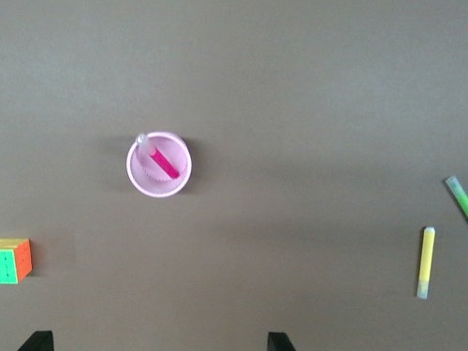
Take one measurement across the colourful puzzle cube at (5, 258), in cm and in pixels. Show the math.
Physical span ≈ 7.5 cm
Endpoints: (5, 239), (5, 283)
Apparent span = 283 - 239 = 44 px
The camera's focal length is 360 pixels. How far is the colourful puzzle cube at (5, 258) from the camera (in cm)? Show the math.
Depth = focal length × physical span / apparent span = 360 × 7.5 / 44 = 61.4 cm
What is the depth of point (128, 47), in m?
0.55
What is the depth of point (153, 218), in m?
0.62
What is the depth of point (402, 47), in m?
0.54
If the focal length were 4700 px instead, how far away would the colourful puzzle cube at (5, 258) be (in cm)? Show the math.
Depth = focal length × physical span / apparent span = 4700 × 7.5 / 44 = 801.1 cm
